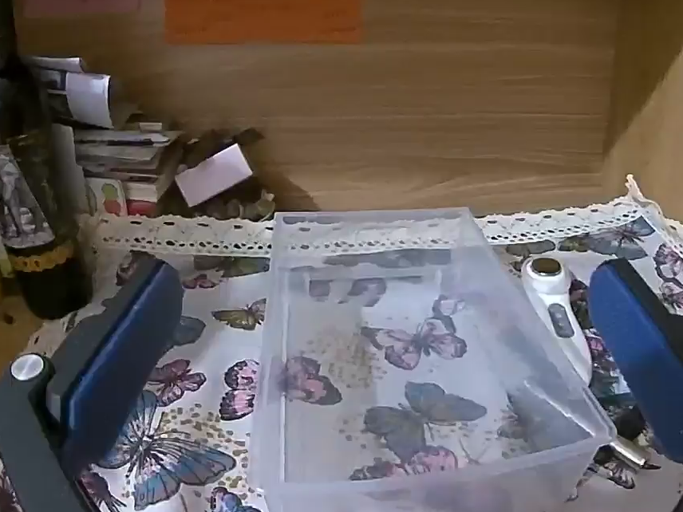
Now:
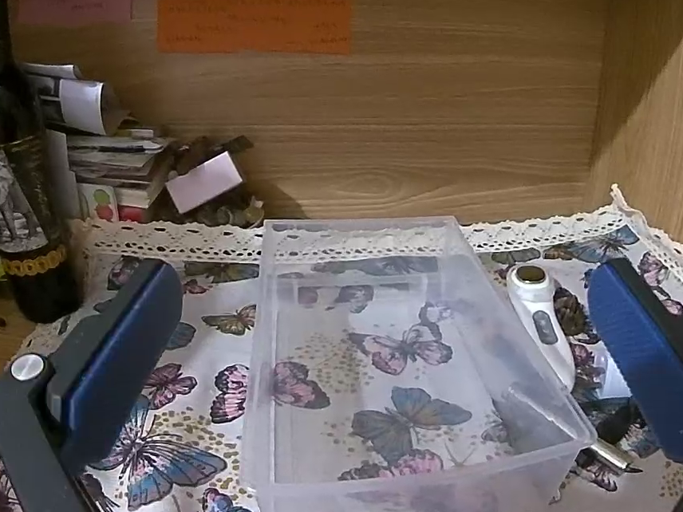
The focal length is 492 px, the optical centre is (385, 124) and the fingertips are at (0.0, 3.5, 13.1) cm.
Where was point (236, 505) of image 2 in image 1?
[245, 504]
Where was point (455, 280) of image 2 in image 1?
[470, 272]
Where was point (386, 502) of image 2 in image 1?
[398, 499]
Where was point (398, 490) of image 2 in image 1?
[410, 487]
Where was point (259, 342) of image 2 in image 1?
[269, 336]
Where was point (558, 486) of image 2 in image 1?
[575, 484]
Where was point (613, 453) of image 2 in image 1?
[631, 449]
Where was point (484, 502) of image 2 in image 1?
[498, 500]
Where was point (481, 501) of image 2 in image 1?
[494, 499]
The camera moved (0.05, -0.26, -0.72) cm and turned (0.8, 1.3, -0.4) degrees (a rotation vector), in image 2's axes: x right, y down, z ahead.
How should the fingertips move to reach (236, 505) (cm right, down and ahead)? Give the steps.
Same point in image 1: (245, 504)
Lens distortion: too large to triangulate
Depth ≈ 19.9 cm
Right of the camera ≈ -8.1 cm
Down from the camera ≈ 20.7 cm
Offset = (right, down, depth) - fingertips = (-8.1, 20.7, 19.9) - (0.0, 3.5, 13.1) = (-8.1, 17.2, 6.8) cm
Would the fingertips close on that exact spot? no
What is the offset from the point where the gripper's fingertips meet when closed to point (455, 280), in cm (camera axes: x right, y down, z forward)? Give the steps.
Same point in image 1: (470, 272)
Lens distortion: small
With the camera's turn undone = (470, 272) rotated by (-0.8, -1.3, 0.4) degrees = (458, 280)
Shift in x = 458 - 455 = 3 px, too small to triangulate
Depth ≈ 37.2 cm
Right of the camera ≈ 5.6 cm
Down from the camera ≈ 12.3 cm
Offset = (right, down, depth) - fingertips = (5.6, 12.3, 37.2) - (0.0, 3.5, 13.1) = (5.6, 8.8, 24.1) cm
Would the fingertips close on that exact spot? no
